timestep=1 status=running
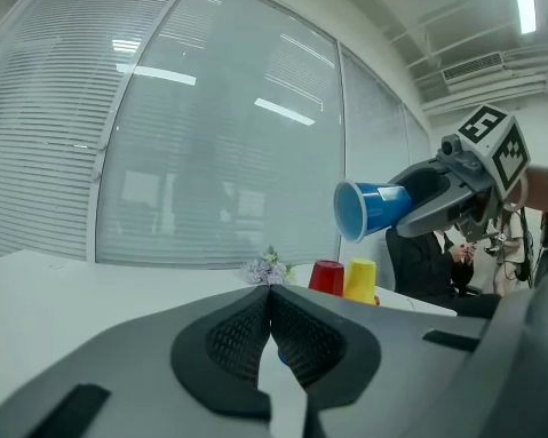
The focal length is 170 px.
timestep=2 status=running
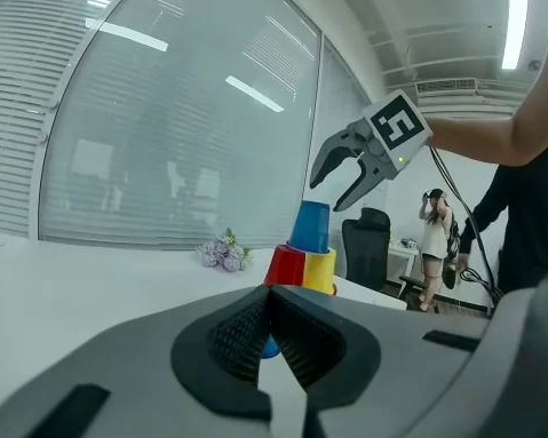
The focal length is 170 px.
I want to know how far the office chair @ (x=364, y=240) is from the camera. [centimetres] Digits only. 115.6
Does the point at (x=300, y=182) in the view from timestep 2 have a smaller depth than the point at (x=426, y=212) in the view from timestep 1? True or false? False
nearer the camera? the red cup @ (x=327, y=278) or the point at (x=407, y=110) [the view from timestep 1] red cup @ (x=327, y=278)
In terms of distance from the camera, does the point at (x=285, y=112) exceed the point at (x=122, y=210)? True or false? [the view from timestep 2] True
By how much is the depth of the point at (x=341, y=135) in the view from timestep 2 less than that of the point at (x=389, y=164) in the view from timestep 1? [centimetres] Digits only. 97.0
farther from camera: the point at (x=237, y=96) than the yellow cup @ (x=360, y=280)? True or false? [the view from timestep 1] True
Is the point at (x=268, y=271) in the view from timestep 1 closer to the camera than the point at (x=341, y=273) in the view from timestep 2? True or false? True
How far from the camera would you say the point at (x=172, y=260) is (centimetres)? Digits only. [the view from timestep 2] 45.8
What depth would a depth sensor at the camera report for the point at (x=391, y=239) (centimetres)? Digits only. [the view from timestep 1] 99.1
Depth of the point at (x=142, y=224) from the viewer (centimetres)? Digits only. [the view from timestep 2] 45.9
